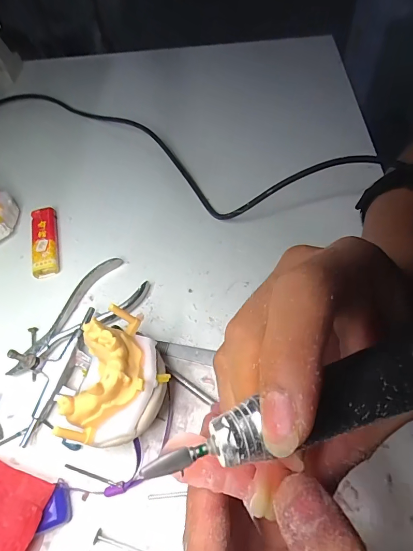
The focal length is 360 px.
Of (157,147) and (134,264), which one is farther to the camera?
(157,147)

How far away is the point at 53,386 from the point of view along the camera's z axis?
9.92 inches

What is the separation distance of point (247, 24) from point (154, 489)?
1.990 feet

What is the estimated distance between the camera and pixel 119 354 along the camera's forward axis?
0.209m

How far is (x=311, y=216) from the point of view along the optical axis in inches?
14.05

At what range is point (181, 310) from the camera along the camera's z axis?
29.3cm

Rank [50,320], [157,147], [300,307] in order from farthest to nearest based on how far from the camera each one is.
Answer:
[157,147]
[50,320]
[300,307]

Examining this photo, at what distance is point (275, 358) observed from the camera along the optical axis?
9.7 centimetres

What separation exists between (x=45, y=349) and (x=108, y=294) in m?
0.066

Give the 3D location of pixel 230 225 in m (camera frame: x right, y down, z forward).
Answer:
(0.023, -0.048, 0.340)

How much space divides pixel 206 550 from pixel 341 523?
4.7 centimetres

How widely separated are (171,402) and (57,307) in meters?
0.129

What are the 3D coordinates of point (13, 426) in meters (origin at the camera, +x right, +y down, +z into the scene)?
(-0.137, 0.107, 0.252)

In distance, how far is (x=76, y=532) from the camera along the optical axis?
0.705ft

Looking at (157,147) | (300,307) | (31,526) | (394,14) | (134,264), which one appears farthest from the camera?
(394,14)

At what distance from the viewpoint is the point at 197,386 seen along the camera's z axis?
0.256 metres

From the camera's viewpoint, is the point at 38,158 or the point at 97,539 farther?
the point at 38,158

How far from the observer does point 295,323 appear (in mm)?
99

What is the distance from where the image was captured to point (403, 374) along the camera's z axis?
11.0cm

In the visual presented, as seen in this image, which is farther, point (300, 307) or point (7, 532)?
point (7, 532)

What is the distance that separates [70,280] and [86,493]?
0.550 ft

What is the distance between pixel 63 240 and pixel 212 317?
167mm

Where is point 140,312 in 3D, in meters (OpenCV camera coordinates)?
(-0.055, 0.030, 0.295)
